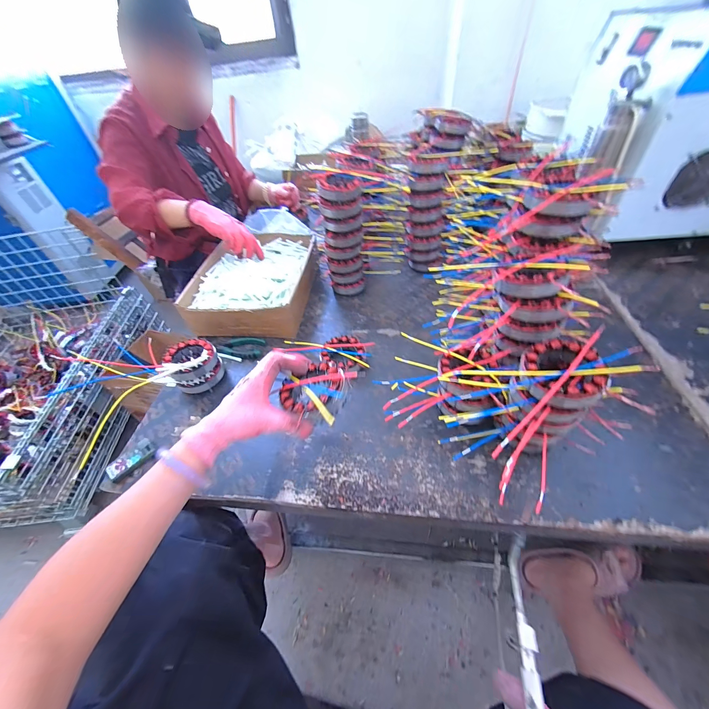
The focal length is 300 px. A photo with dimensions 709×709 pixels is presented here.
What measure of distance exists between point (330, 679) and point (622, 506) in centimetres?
73.2

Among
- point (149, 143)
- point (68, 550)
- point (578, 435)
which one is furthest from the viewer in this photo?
point (149, 143)

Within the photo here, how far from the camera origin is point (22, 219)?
1325 mm

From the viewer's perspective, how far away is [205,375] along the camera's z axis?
53.7 centimetres

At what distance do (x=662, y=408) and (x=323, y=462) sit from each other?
0.531 m

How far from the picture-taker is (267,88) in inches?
61.96

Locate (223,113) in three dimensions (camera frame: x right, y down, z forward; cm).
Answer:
(-70.0, -128.9, 159.7)

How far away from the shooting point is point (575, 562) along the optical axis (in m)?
0.589

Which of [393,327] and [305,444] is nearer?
[305,444]

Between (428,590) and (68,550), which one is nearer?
(68,550)

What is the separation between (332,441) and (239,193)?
1.014 metres

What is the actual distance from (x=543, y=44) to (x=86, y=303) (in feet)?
6.746

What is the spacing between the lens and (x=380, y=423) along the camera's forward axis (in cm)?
49.3

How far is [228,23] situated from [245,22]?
8.3 cm

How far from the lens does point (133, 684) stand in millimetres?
293

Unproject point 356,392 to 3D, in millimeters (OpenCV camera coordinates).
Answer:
(3, 68, 539)

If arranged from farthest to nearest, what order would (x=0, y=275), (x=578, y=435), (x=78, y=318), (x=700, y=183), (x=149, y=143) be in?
(x=78, y=318)
(x=0, y=275)
(x=149, y=143)
(x=700, y=183)
(x=578, y=435)

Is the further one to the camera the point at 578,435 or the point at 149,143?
the point at 149,143

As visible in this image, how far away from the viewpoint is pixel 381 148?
0.923 metres

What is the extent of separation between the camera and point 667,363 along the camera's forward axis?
51.5 cm

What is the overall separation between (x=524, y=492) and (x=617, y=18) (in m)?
1.064

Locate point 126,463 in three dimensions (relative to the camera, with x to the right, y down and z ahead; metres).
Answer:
(-0.355, 0.169, 0.465)

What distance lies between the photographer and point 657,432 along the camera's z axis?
443mm
